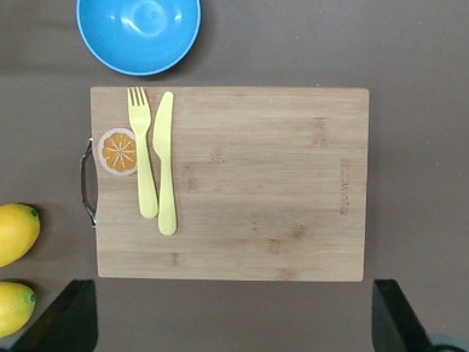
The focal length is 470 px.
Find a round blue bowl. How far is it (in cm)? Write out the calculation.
Position in the image: (138, 13)
Edges: (76, 12), (200, 12)
Size in pixels = 200 - 76 = 124 px
Real size ≈ 13.3 cm
Depth = focal length * real size / size in pixels = 470 * 13.3 / 124 = 50.4 cm
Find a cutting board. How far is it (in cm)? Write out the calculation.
Position in the image: (270, 159)
Edges: (97, 181), (365, 185)
Size in pixels = sqrt((365 - 97)^2 + (185 - 181)^2) = 268 px
Real size ≈ 32.1 cm
Depth = focal length * real size / size in pixels = 470 * 32.1 / 268 = 56.3 cm
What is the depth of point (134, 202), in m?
0.567
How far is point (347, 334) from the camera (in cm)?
59.4
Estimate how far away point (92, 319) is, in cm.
14.7
